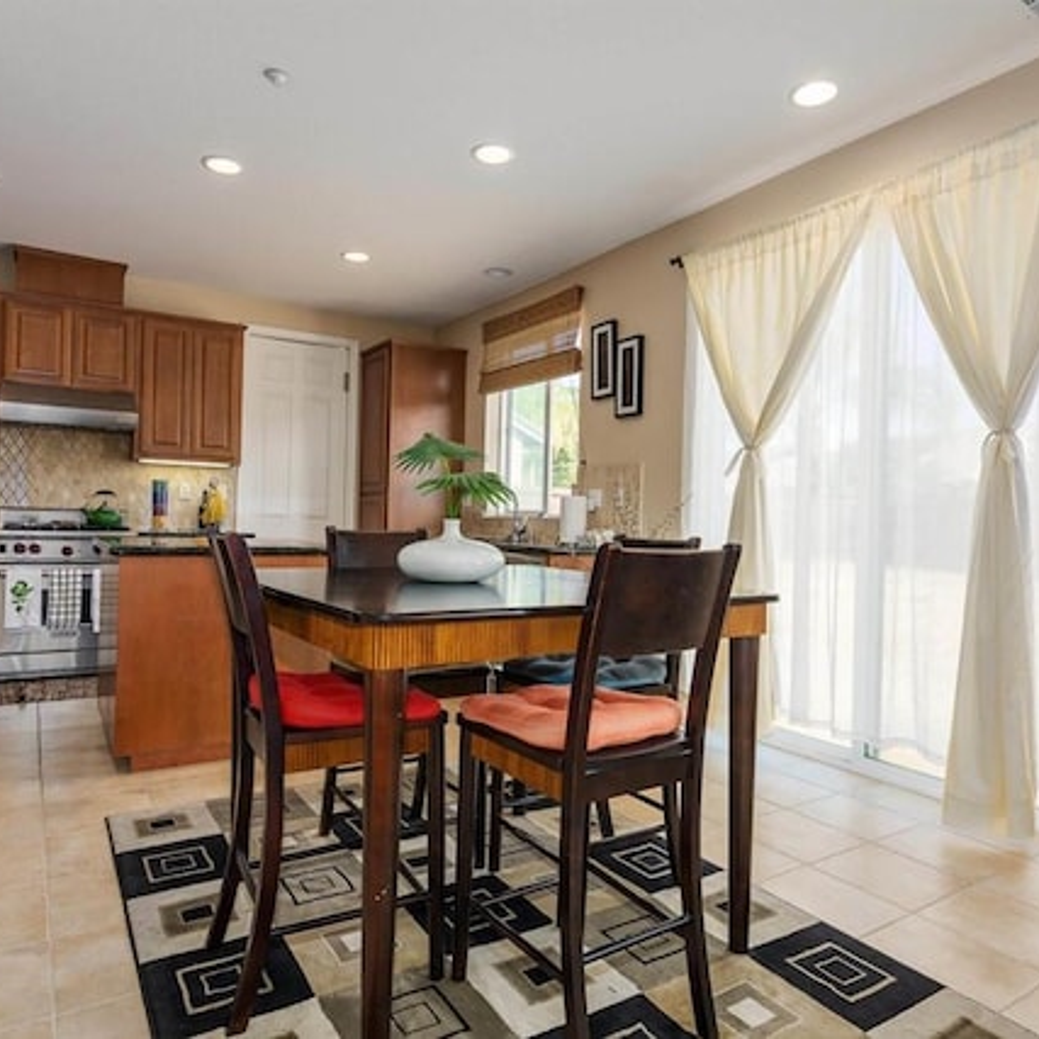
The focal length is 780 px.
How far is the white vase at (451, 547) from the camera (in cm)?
196.3
